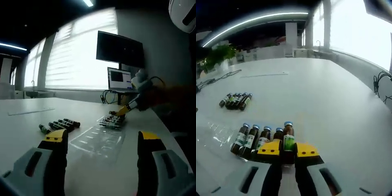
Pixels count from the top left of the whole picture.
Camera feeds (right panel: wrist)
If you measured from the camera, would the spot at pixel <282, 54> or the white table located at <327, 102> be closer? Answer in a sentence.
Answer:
In this photo, of the spot at pixel <282, 54> and the white table located at <327, 102>, the one closer to the camera is the white table located at <327, 102>.
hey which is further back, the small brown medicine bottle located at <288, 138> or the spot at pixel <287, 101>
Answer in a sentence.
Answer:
Checking the small brown medicine bottle located at <288, 138> against the spot at pixel <287, 101>, the farther from the camera turns out to be the spot at pixel <287, 101>.
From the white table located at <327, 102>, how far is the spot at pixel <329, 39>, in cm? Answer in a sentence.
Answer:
A string stretched from the white table located at <327, 102> to the spot at pixel <329, 39> would measure 202.0 centimeters.
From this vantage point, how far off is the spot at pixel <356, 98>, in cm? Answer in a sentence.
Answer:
Looking through the camera, the spot at pixel <356, 98> is about 24.8 centimeters away.
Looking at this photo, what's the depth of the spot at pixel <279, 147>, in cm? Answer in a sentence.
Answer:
The estimated depth of the spot at pixel <279, 147> from the camera is 8.2 centimeters.
